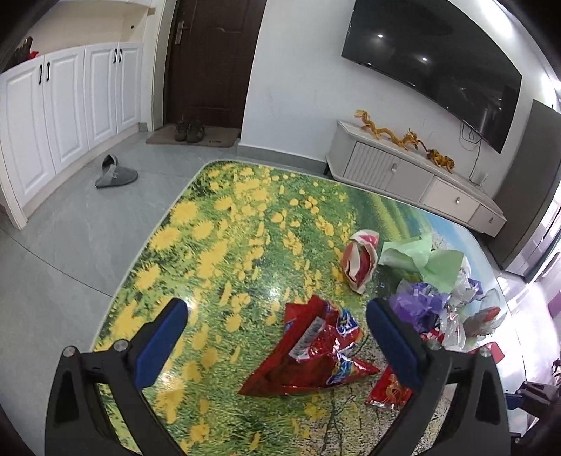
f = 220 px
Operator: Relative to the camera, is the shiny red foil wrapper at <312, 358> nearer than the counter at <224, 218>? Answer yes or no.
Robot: Yes.
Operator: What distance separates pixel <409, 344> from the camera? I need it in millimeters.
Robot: 65mm.
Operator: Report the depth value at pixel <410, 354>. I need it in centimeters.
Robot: 6.2cm.
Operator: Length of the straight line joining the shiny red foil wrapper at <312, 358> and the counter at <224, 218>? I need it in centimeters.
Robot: 17.7cm.
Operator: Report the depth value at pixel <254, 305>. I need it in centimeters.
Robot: 16.6cm.
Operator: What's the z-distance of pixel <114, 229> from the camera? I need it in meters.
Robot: 0.735m.
